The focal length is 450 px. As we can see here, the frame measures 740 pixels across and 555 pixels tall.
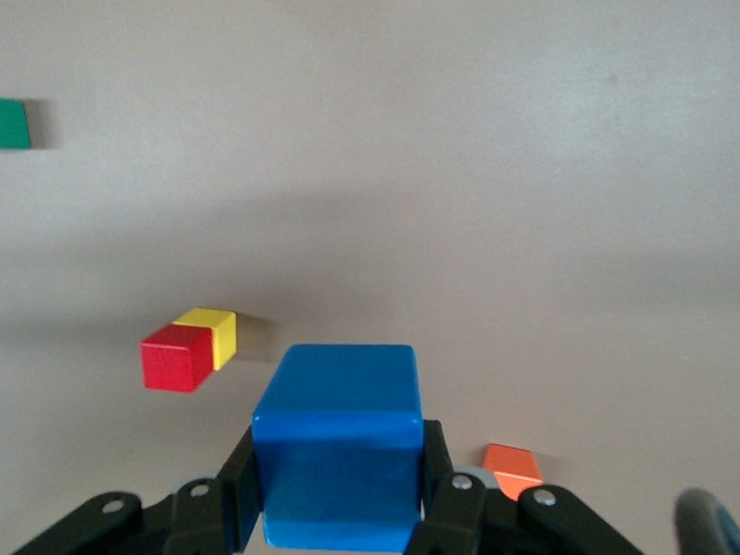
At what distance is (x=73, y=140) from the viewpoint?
471 millimetres

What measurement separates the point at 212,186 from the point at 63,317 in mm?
254

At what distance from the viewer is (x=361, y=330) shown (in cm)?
49.0

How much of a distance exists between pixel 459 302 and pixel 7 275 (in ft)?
1.72

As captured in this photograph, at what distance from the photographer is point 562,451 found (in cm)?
50.1

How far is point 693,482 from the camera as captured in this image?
492mm

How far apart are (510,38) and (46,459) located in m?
0.75

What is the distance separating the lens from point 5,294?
0.53 metres

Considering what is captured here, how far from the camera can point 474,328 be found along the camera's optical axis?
1.559 ft

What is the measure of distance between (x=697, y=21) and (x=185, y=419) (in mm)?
664

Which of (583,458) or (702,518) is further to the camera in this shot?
(583,458)

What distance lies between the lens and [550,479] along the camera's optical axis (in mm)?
512

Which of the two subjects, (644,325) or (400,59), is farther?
(644,325)

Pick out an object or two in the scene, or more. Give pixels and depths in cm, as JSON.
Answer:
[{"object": "blue block", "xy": [337, 442], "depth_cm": 12.9}]

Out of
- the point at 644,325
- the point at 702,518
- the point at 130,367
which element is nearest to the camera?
the point at 702,518

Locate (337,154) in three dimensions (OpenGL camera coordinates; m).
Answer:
(-0.036, 0.124, -0.444)

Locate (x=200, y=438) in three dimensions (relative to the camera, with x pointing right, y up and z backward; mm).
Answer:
(-214, -198, -553)

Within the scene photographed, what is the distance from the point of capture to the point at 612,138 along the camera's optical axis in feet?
1.35
